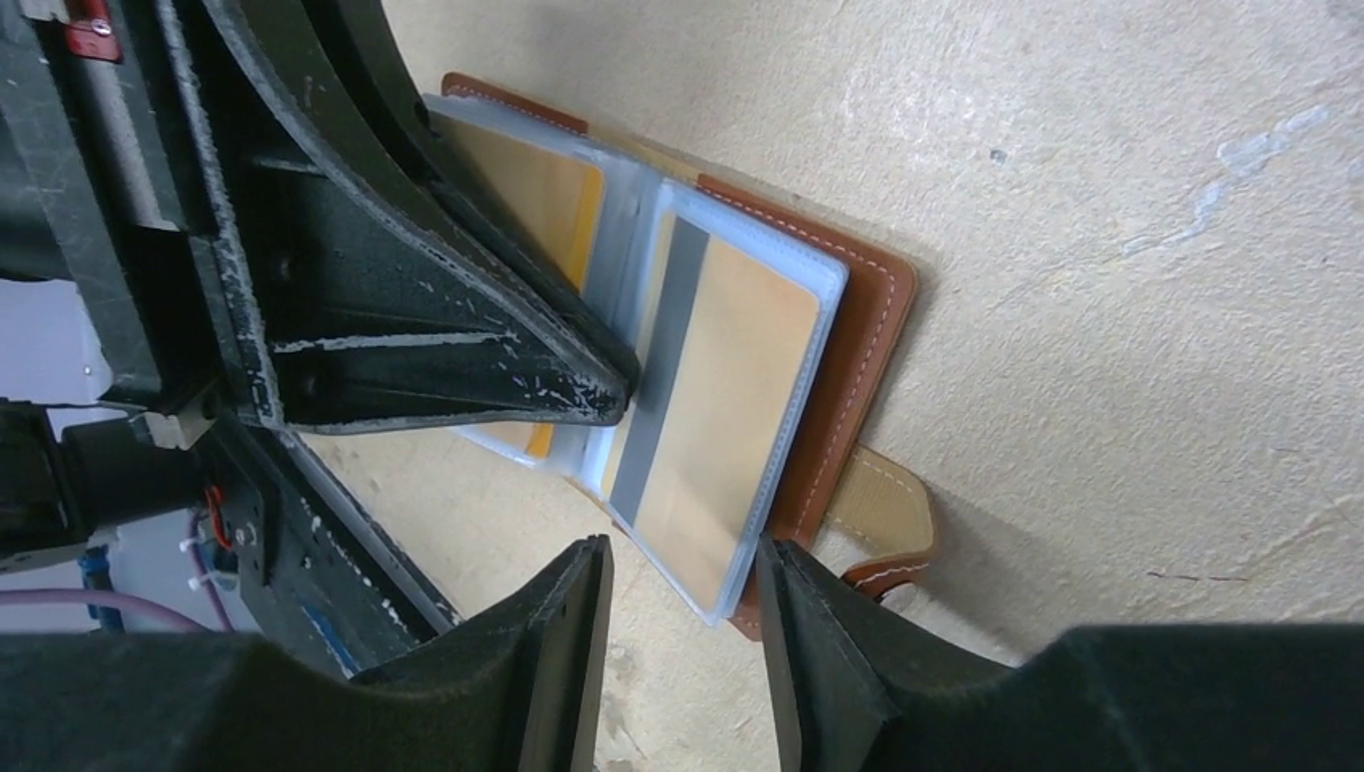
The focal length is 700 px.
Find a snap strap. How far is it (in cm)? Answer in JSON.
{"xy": [877, 499], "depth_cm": 15.2}
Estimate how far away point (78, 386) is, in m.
0.626
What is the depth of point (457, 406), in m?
0.172
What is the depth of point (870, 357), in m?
0.143
